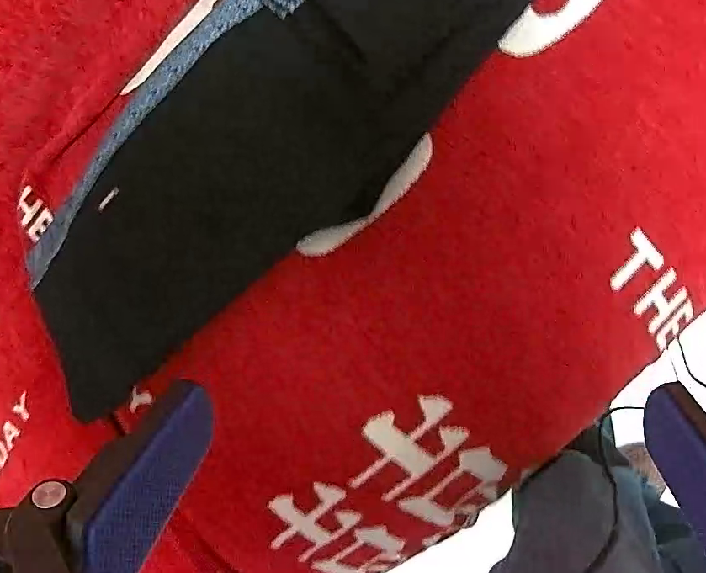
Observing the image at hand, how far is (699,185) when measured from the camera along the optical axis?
0.30 metres

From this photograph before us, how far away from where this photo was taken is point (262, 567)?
412 mm

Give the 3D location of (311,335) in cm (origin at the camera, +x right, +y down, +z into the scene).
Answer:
(-2.9, 3.4, 36.5)

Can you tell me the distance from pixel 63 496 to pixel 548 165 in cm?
32.3

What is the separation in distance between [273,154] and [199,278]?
0.11m

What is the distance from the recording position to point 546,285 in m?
0.33

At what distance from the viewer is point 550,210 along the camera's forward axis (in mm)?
321

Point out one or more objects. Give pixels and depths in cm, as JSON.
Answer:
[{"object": "pants", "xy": [288, 132], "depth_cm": 35.4}, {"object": "red sofa cover", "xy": [591, 199], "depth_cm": 31.4}]

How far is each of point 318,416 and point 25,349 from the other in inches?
13.79

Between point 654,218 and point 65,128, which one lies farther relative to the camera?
point 65,128

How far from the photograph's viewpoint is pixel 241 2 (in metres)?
0.36

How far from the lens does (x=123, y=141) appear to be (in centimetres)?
39.2

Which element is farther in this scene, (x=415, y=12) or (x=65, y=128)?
(x=65, y=128)

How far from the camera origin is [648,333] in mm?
330

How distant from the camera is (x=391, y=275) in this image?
1.144 ft

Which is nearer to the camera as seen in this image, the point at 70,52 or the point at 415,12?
the point at 415,12

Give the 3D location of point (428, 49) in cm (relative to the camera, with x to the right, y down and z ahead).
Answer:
(4.8, -15.8, 31.8)

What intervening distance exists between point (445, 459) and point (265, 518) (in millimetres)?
157
